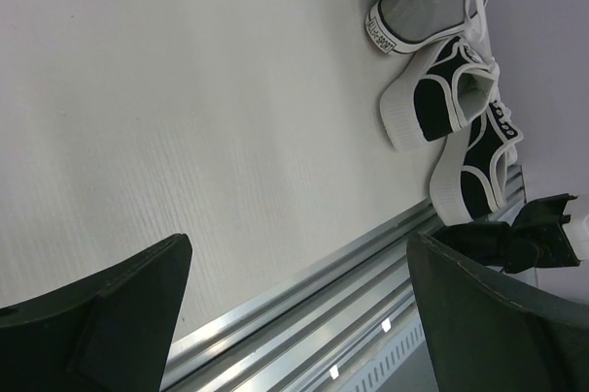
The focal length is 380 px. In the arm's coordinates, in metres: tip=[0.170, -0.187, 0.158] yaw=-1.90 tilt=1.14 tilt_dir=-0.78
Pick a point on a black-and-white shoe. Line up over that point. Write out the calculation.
Black-and-white shoe: pixel (467, 182)
Going straight down, the gripper lands at: (152, 236)
Gap right in the picture ≈ 0.368 m
Gap up in the picture ≈ 0.059 m
Picture right, in the arm's axes = (cos(yaw), sin(yaw)) = (cos(-1.90), sin(-1.90)) = (-0.323, -0.946)
Picture up, in the arm's axes = (-sin(yaw), cos(yaw)) = (0.946, -0.323)
Move = gap right · picture right + gap up · picture up = 0.368 · (-0.323, -0.946) + 0.059 · (0.946, -0.323) = (-0.063, -0.367) m
New position = tip + move = (0.170, -0.187) + (-0.063, -0.367) = (0.107, -0.554) m
Distance to move = √((-0.063)² + (-0.367)²) = 0.372 m
Lined up already (within 0.02 m)? 0.372 ≥ 0.02, so no
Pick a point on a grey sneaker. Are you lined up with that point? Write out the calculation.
Grey sneaker: pixel (433, 6)
Going straight down, the gripper lands at: (152, 236)
Gap right in the picture ≈ 0.253 m
Gap up in the picture ≈ 0.232 m
Picture right, in the arm's axes = (cos(yaw), sin(yaw)) = (cos(-1.90), sin(-1.90)) = (-0.323, -0.946)
Picture up, in the arm's axes = (-sin(yaw), cos(yaw)) = (0.946, -0.323)
Move = gap right · picture right + gap up · picture up = 0.253 · (-0.323, -0.946) + 0.232 · (0.946, -0.323) = (0.138, -0.314) m
New position = tip + move = (0.170, -0.187) + (0.138, -0.314) = (0.308, -0.501) m
Distance to move = √(0.138² + (-0.314)²) = 0.343 m
Lined up (within 0.02 m)? 0.343 ≥ 0.02, so no
